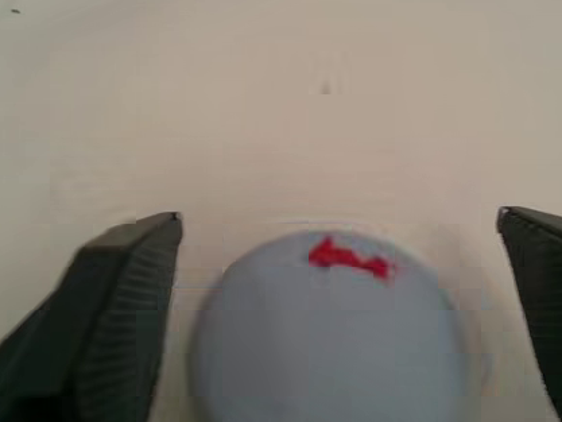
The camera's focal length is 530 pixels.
- Tell me the distance from the camera to the spot at (140, 405). Use millimetres.
- ~74 mm
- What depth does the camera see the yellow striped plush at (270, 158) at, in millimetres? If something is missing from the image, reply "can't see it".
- can't see it
